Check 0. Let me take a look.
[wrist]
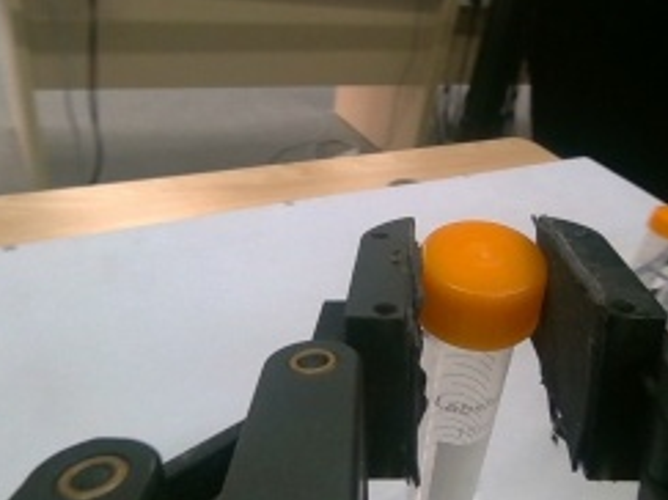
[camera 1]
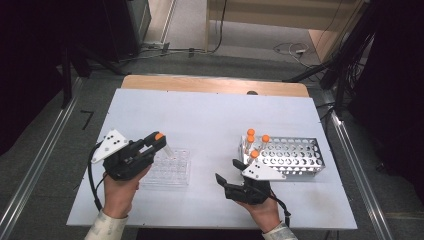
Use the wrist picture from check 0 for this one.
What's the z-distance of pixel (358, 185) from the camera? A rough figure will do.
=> 59 cm
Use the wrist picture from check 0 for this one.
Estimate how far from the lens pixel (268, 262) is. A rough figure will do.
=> 44 cm
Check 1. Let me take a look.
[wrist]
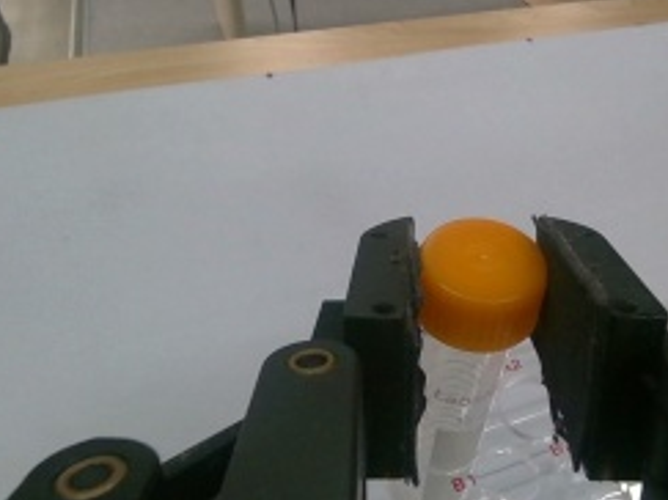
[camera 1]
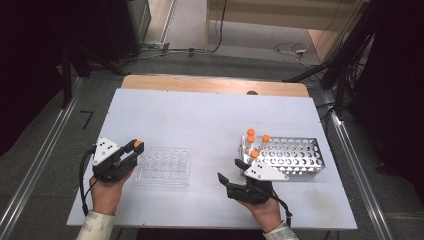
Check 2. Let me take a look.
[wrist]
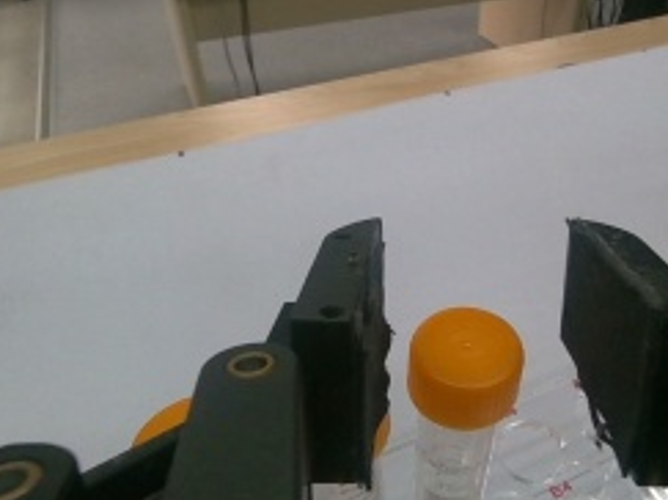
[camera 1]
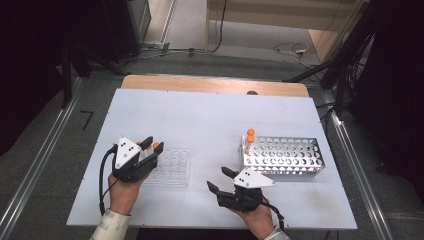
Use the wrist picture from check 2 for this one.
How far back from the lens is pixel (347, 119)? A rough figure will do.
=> 43 cm
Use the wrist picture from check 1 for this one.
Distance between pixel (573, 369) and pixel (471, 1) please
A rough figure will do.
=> 238 cm
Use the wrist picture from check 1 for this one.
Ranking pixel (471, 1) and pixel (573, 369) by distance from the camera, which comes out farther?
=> pixel (471, 1)
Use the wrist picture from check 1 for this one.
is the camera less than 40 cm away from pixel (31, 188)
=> yes
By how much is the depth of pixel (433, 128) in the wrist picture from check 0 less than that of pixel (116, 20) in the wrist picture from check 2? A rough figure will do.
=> 77 cm
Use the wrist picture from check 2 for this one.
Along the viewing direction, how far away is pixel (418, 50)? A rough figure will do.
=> 222 cm
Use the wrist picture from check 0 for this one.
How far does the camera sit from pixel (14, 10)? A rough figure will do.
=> 138 cm
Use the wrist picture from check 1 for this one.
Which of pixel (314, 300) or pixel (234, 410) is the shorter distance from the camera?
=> pixel (234, 410)
